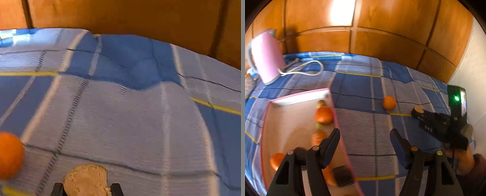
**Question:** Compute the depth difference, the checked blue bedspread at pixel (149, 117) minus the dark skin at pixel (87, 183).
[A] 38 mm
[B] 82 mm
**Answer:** [B] 82 mm

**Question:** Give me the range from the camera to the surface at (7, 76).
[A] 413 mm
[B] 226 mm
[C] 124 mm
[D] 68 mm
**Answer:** [B] 226 mm

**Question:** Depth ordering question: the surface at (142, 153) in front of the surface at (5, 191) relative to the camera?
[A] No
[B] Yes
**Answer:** [A] No

